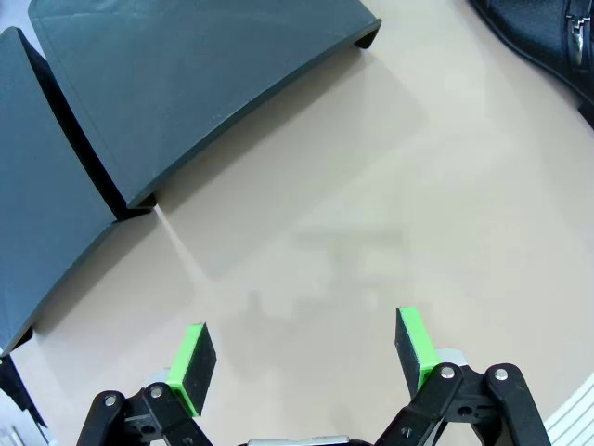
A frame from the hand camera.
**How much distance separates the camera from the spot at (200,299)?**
about 25.8 centimetres

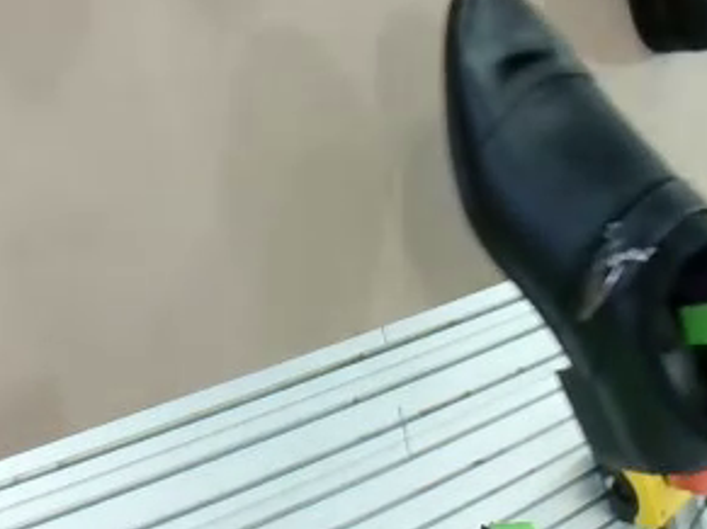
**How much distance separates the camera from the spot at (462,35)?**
about 43.5 centimetres

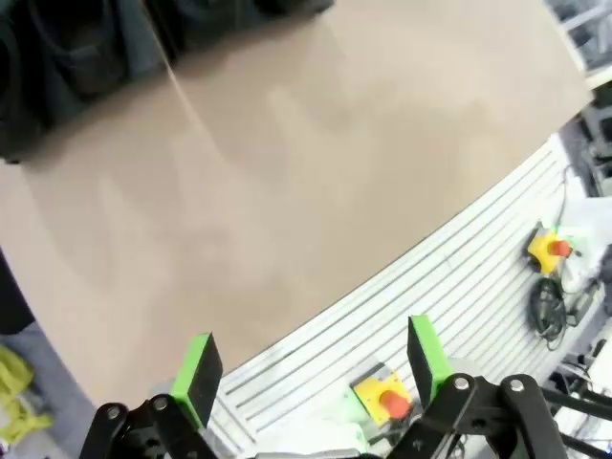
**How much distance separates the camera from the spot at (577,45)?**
about 161.2 centimetres

